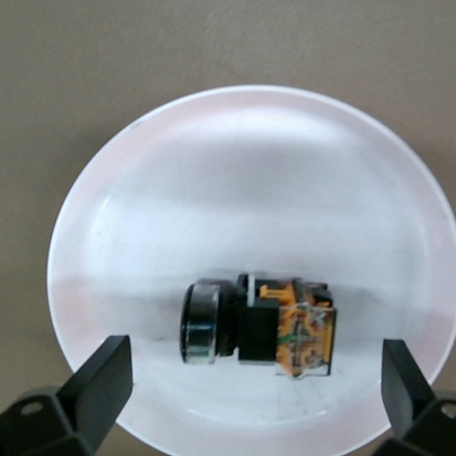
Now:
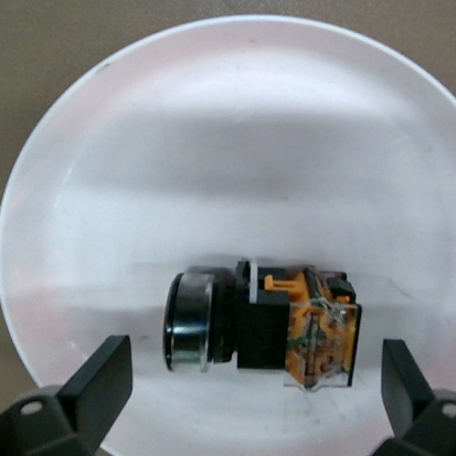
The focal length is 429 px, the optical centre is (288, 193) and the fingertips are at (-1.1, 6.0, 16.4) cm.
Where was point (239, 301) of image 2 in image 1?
[239, 306]
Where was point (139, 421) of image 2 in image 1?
[156, 409]
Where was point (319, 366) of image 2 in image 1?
[304, 358]
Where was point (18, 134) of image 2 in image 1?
[64, 172]
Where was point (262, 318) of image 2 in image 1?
[258, 320]
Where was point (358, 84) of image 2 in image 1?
[332, 133]
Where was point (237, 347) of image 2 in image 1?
[238, 342]
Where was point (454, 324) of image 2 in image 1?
[415, 324]
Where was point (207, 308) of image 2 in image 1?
[214, 312]
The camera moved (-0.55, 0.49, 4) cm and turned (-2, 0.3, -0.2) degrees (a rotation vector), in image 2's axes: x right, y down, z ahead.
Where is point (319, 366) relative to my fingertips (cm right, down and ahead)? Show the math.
Same point in image 1: (304, 358)
Lens distortion: small
Without the rotation = (304, 358) rotated by (2, -0.3, 0.2) degrees = (301, 341)
Parallax in y = 341 - 366 = -25 px
Pixels from centre = 341 - 193 = 148 px
Depth = (focal length * move down - pixels from centre * move ahead) / parallax = (429 * 0.49 - 148 * 4) / (-25) = (210.21 - 592) / (-25) = -381.79 / (-25) = 15.3 cm
Right of the camera = (x - centre x) * depth / focal length = (319 - 288) * 15.3 / 429 = 1.1 cm
Down from the camera = (y - centre y) * depth / focal length = (366 - 193) * 15.3 / 429 = 6.2 cm
Offset = (right, down, depth) - fingertips = (1.1, 6.2, 15.3) - (-1.1, 6.0, 16.4) = (2.2, 0.2, -1.1) cm
Between the fingers? maybe
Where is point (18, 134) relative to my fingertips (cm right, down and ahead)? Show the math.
Same point in image 1: (64, 172)
Lens distortion: small
Without the rotation = (64, 172) rotated by (2, -0.3, 0.2) degrees = (61, 156)
Parallax in x = 61 - 18 = 43 px
Pixels from centre = 61 - 288 = -227 px
Depth = (focal length * move right - pixels from centre * move ahead) / parallax = (429 * (-0.55) - (-227) * 4) / 43 = (-235.95 - (-908)) / 43 = 672.05 / 43 = 15.6 cm
Right of the camera ≈ -10.0 cm
Down from the camera ≈ -2.2 cm
Offset = (right, down, depth) - fingertips = (-10.0, -2.2, 15.6) - (-1.1, 6.0, 16.4) = (-8.9, -8.2, -0.8) cm
Between the fingers? no
